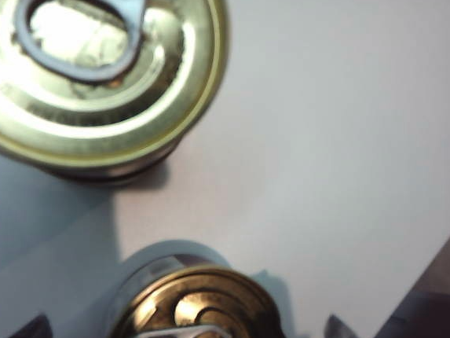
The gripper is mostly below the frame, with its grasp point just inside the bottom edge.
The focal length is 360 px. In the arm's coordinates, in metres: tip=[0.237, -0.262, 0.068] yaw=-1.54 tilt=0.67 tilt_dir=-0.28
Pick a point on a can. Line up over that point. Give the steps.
Can: at (86, 86)
Going straight down, the gripper lands at: (186, 328)
Gap right in the image ≈ -0.025 m
Gap up in the image ≈ 0.051 m
Image right, in the arm's axes = (cos(yaw), sin(yaw)) = (cos(-1.54), sin(-1.54)) = (0.031, -1.000)
Image up, in the arm's axes = (-sin(yaw), cos(yaw)) = (1.000, 0.031)
Move = gap right × image right + gap up × image up = -0.025 × (0.031, -1.000) + 0.051 × (1.000, 0.031) = (0.050, 0.027) m
Goal = tip + move = (0.237, -0.262) + (0.050, 0.027) = (0.287, -0.235) m
Distance to move = √(0.050² + 0.027²) = 0.057 m
Already lined up (within 0.02 m)? 0.057 ≥ 0.02, so no
